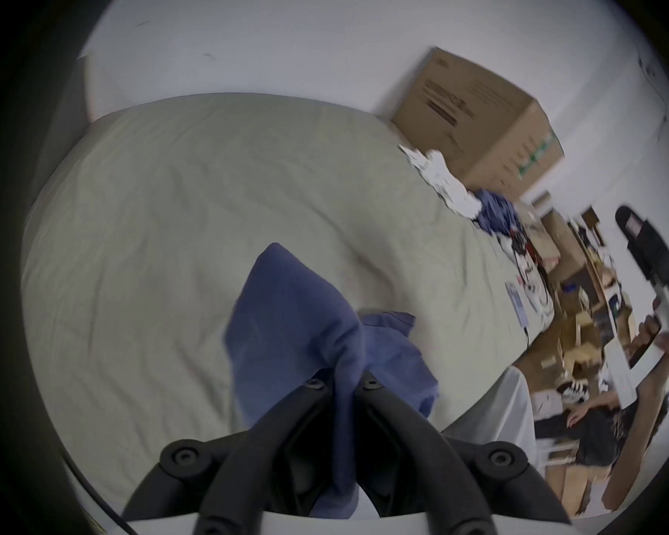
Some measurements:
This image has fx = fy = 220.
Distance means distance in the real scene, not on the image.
how far between the spot at pixel (x=402, y=346) and the spot at pixel (x=171, y=230)

approx 0.407 metres

How far away from the viewer does the spot at pixel (x=295, y=109) sit?

The camera is 0.659 metres from the spot at pixel (x=295, y=109).

Looking at this photo, what's the depth of the spot at pixel (x=343, y=123)?

0.696 metres from the camera.

